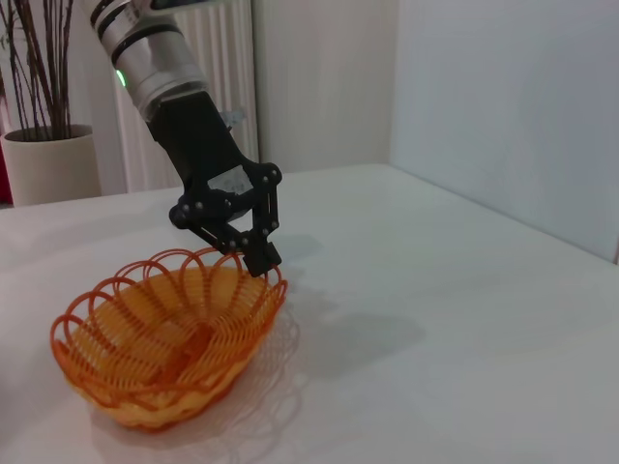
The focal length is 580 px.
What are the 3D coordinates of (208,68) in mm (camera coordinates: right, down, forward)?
(-292, -450, 1601)

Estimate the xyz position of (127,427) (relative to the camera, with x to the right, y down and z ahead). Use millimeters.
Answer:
(-105, 108, 329)

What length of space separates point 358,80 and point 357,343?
78.2 centimetres

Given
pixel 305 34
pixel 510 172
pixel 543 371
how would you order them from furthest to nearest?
pixel 305 34 → pixel 510 172 → pixel 543 371

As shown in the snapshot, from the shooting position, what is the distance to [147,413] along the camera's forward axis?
30.2 cm

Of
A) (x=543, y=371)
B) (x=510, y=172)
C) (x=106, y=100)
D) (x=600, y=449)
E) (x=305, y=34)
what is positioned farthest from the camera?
(x=106, y=100)

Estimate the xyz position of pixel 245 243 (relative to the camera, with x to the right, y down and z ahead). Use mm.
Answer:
(-48, 7, 397)

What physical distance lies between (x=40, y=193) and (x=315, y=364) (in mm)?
1742

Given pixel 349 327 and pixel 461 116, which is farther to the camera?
pixel 461 116

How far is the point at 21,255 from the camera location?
567 mm

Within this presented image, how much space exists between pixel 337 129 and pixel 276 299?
0.866 metres

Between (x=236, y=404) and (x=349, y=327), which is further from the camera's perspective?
(x=349, y=327)

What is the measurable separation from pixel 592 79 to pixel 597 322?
225 mm

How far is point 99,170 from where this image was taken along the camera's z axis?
6.076ft

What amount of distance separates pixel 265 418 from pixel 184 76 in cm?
21.9

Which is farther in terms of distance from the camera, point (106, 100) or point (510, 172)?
point (106, 100)

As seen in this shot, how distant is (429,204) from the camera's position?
0.691 meters

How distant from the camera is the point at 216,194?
0.382m

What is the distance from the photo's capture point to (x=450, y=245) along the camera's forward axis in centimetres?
57.2

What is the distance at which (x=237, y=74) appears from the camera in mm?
1641

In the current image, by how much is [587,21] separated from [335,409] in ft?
1.338

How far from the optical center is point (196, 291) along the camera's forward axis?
41.9 cm

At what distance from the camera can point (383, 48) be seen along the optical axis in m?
0.990
